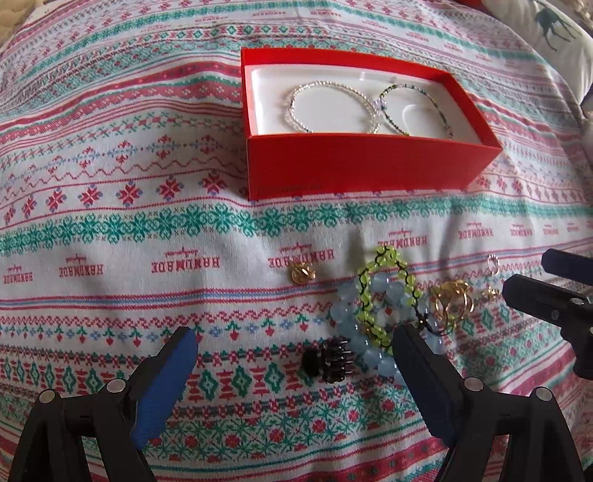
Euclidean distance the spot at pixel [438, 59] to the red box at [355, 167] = 31 centimetres
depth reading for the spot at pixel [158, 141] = 16 centimetres
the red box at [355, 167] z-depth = 15 centimetres
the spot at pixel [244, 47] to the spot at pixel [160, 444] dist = 33 centimetres
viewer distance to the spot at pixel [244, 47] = 21 centimetres
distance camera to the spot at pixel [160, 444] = 11 centimetres
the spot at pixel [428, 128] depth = 17 centimetres
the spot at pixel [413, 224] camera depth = 18 centimetres
